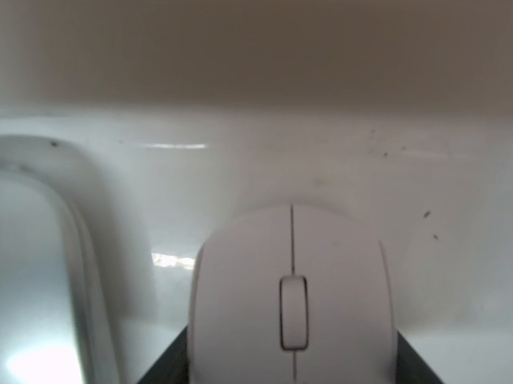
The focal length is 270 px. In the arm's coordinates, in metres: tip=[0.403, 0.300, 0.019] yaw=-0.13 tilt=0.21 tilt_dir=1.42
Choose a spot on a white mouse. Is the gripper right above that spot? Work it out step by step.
White mouse: at (293, 309)
Where the gripper would land: (293, 333)
Gap right in the image: about 0.000 m
Gap up in the image: about 0.025 m
Image right, in the arm's axes = (cos(yaw), sin(yaw)) = (cos(-0.13), sin(-0.13)) = (0.992, -0.130)
Image up, in the arm's axes = (-sin(yaw), cos(yaw)) = (0.130, 0.992)
Move = gap right * image right + gap up * image up = 0.000 * (0.992, -0.130) + 0.025 * (0.130, 0.992) = (0.003, 0.025) m
Goal = tip + move = (0.403, 0.300) + (0.003, 0.025) = (0.406, 0.325) m
Distance to move = sqrt(0.003^2 + 0.025^2) = 0.025 m
Lined up (within 0.02 m)? 0.025 >= 0.02, so no
